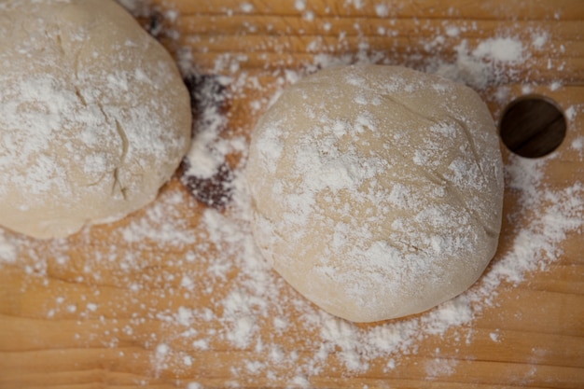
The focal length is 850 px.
The camera depth at the pizza dough @ (377, 190) is 37 cm.
From the image, the width of the pizza dough @ (377, 190) is estimated at 12 cm.
